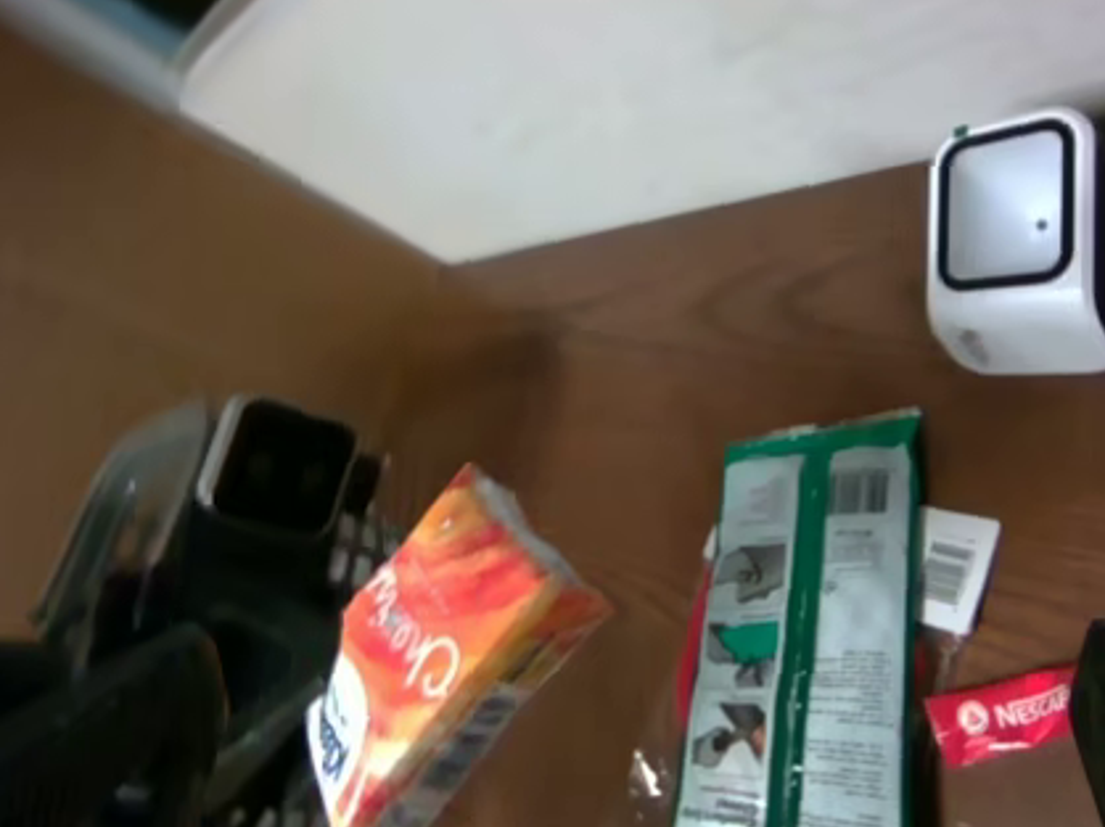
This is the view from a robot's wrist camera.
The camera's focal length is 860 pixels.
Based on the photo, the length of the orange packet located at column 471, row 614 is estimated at 7.2 cm.
